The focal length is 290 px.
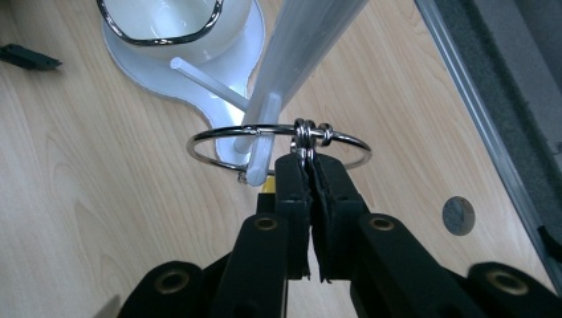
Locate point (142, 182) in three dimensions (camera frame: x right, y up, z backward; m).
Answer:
(-0.138, -0.022, -0.287)

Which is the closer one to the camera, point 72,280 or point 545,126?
point 72,280

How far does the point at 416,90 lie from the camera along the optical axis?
1.229 ft

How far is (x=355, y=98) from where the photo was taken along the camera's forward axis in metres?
0.35

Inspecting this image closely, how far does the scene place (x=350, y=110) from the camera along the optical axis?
1.146ft

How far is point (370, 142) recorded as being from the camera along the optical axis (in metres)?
0.35

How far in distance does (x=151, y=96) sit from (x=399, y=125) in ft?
0.96

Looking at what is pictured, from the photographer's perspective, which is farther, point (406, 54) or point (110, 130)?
point (406, 54)

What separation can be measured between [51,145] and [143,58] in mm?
122

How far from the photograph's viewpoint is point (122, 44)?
11.51 inches

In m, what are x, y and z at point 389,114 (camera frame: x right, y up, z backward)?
(0.137, 0.057, -0.361)

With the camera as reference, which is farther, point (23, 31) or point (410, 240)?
point (23, 31)

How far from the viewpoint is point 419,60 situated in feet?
1.25

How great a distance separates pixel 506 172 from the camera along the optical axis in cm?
113.7

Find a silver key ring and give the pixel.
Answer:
(279, 150)

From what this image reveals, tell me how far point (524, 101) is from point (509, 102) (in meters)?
0.08

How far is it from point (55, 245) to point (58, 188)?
0.05m

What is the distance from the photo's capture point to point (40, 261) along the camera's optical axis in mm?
260
